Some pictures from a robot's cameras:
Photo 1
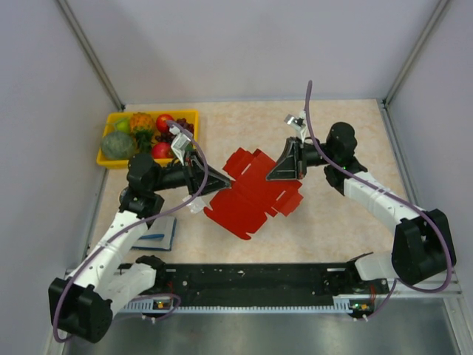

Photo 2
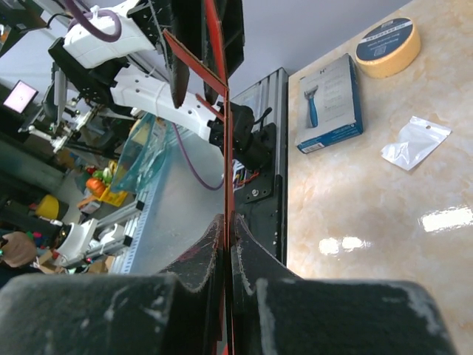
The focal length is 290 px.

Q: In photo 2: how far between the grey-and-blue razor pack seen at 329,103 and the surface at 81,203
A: about 159.3 inches
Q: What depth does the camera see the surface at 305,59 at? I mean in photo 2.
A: about 29.6 inches
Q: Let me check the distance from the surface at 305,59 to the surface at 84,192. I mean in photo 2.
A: about 166.4 inches
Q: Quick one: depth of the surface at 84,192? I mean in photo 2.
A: about 165.1 inches
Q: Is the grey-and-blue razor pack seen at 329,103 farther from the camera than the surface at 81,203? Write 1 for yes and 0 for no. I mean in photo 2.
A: 0
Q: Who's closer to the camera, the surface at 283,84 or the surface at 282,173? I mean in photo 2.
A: the surface at 282,173
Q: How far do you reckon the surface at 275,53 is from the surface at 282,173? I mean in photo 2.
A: about 14.2 inches
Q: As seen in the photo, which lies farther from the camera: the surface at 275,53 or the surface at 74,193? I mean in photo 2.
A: the surface at 74,193
